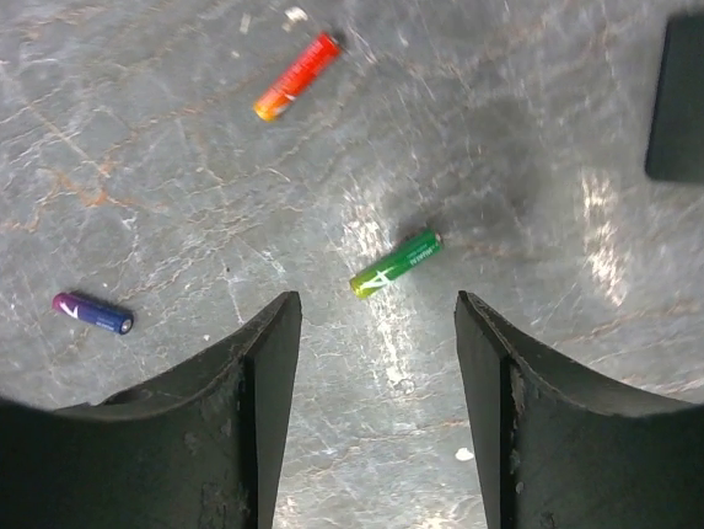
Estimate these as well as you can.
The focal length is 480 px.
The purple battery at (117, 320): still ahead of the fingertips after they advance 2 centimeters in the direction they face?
Yes
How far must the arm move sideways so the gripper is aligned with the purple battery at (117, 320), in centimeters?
13 centimeters to the left
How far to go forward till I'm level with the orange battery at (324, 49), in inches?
4 inches
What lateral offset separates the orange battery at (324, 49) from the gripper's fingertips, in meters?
0.02 meters to the left
